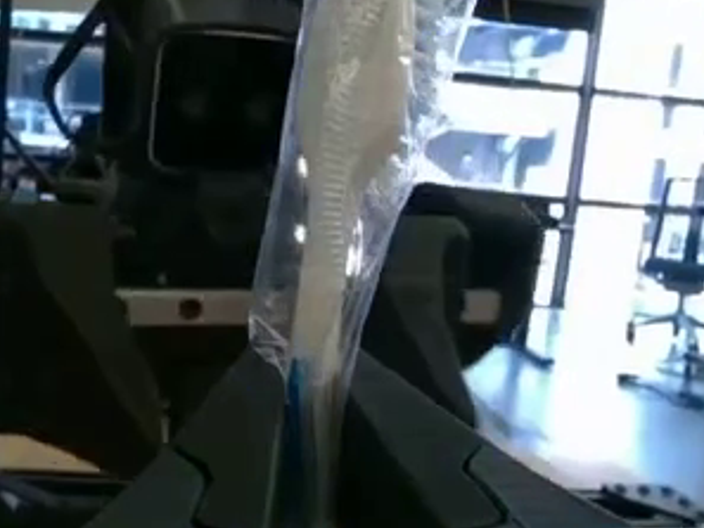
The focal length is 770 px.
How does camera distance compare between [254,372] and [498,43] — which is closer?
[254,372]

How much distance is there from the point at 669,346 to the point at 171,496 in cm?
459.7

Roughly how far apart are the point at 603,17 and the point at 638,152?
79.7 cm

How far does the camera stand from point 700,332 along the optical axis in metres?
4.293

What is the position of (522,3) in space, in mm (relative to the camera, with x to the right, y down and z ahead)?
(947, -1479, 4525)

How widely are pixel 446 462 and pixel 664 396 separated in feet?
13.421

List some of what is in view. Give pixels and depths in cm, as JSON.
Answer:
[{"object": "wrapped toothbrush", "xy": [323, 192], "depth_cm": 10.6}]

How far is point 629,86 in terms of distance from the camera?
4.660 metres

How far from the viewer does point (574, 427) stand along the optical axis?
3.250m

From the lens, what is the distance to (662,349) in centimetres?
432.4

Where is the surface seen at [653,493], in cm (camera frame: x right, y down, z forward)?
(22.8, 17.7, 63.1)

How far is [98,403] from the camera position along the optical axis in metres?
0.139

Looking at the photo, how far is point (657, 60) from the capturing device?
15.381 feet

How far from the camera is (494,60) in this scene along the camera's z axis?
4.543m

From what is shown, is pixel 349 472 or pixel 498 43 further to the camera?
pixel 498 43

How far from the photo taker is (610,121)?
467.0 cm

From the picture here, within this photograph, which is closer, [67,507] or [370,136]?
[370,136]

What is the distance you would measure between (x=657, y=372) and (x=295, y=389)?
4257 millimetres
